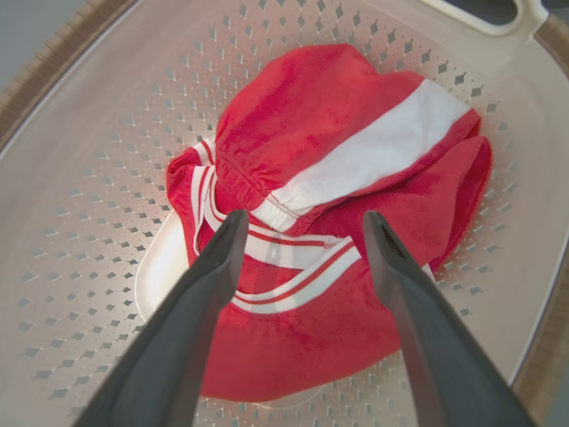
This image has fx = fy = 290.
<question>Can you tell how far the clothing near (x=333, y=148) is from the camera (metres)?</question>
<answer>Around 0.176 metres.</answer>
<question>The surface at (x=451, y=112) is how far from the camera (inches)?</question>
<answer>7.0 inches, roughly.</answer>
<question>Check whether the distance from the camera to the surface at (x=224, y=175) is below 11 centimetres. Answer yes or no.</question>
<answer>no</answer>
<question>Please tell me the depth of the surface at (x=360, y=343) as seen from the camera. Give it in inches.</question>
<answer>Roughly 7.0 inches.</answer>
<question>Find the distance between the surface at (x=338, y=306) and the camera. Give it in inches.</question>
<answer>That's 7.1 inches.</answer>
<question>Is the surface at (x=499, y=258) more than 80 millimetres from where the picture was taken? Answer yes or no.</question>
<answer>yes</answer>
